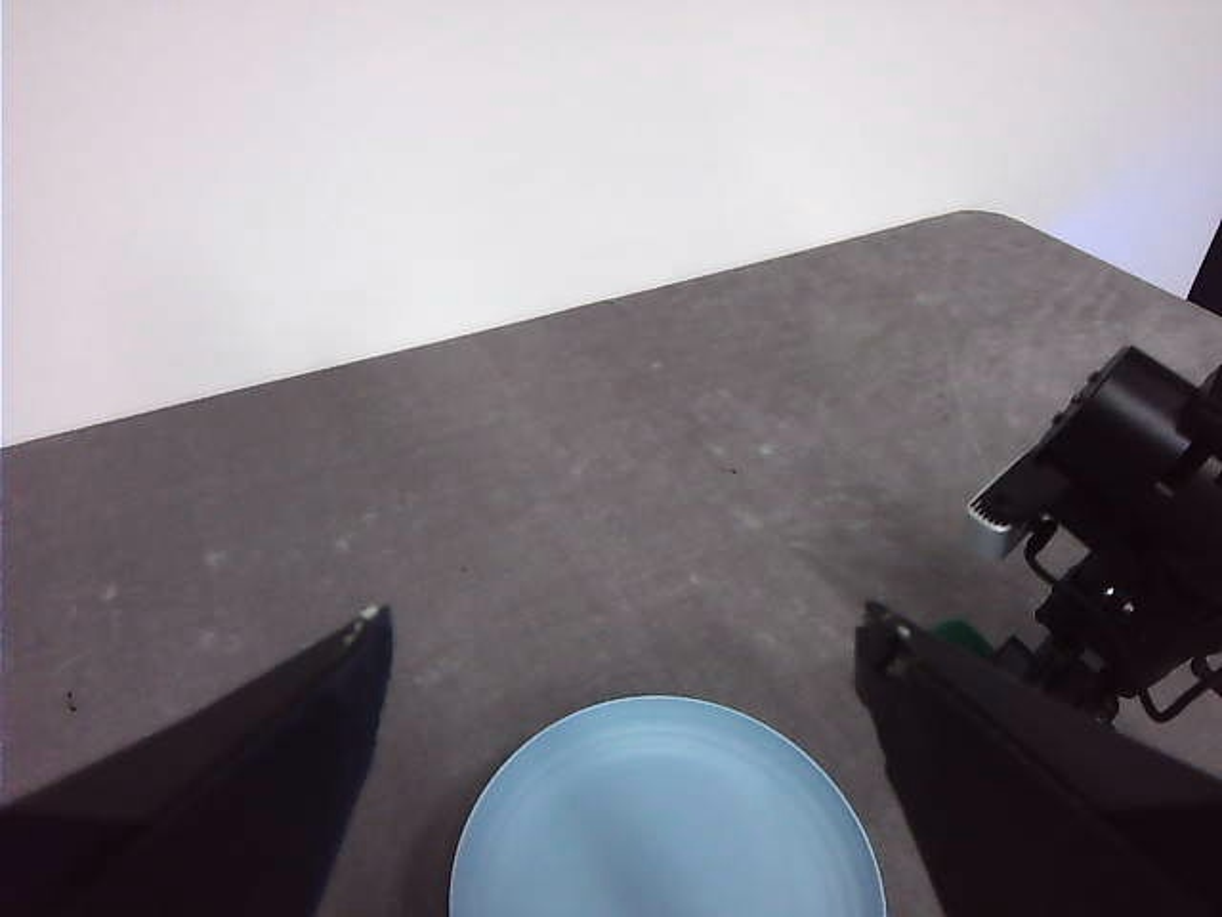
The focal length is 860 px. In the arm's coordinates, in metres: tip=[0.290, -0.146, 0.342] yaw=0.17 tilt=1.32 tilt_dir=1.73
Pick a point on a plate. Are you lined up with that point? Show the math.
Plate: at (646, 807)
Spot straight below the gripper: below the picture
Error right in the picture ≈ 0.018 m
Error up in the picture ≈ 0.177 m
Picture right, in the arm's axes = (cos(yaw), sin(yaw)) = (cos(0.17), sin(0.17)) = (0.986, 0.169)
Picture up, in the arm's axes = (-sin(yaw), cos(yaw)) = (-0.169, 0.986)
Move = error right * picture right + error up * picture up = 0.018 * (0.986, 0.169) + 0.177 * (-0.169, 0.986) = (-0.012, 0.178) m
Goal = tip + move = (0.290, -0.146) + (-0.012, 0.178) = (0.278, 0.032) m
Distance to move = sqrt((-0.012)^2 + 0.178^2) = 0.178 m
Lined up (within 0.02 m)? 0.178 >= 0.02, so no
